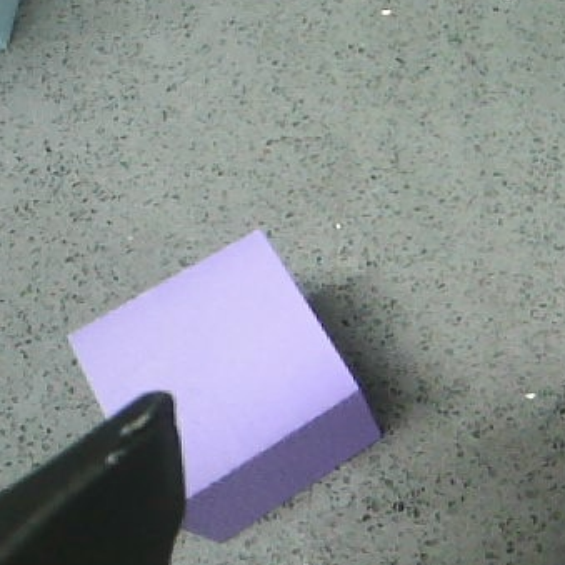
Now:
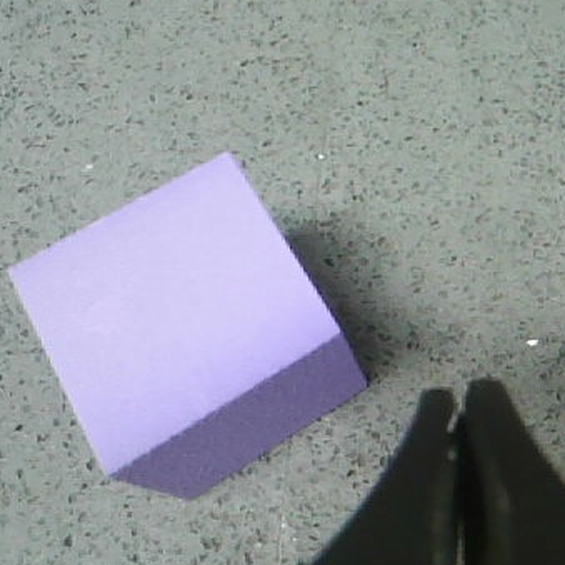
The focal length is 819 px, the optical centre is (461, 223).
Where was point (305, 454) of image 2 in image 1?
[325, 500]
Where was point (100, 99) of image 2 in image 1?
[140, 176]
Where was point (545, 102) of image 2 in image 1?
[541, 175]
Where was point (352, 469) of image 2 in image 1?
[367, 513]
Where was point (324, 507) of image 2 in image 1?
[341, 549]
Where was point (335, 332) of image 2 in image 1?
[354, 389]
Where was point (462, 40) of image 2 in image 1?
[465, 119]
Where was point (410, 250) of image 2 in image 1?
[420, 311]
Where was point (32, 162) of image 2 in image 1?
[78, 234]
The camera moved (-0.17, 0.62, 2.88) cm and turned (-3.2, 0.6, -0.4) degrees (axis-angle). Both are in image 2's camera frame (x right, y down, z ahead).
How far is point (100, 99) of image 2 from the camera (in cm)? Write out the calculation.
Same point in image 1: (140, 176)
Lens distortion: small
Without the rotation = (140, 176) rotated by (3.2, -0.6, 0.4) degrees = (129, 127)
Disparity in x = 129 - 100 = 29 px
Pixels from centre = 129 - 461 = -332 px
Depth = (focal length · move right - pixels from centre · move ahead) / disparity = (819 · (-0.17) - (-332) · 2.88) / 29 = (-139.23 - (-956.16)) / 29 = 816.93 / 29 = 28.2 cm
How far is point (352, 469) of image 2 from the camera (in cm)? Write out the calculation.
Same point in image 1: (367, 513)
Lens distortion: small
Without the rotation = (367, 513) rotated by (3.2, -0.6, 0.4) degrees = (358, 462)
Disparity in y = 462 - 469 = -7 px, too small to triangulate
Depth by eye ≈ 24.2 cm
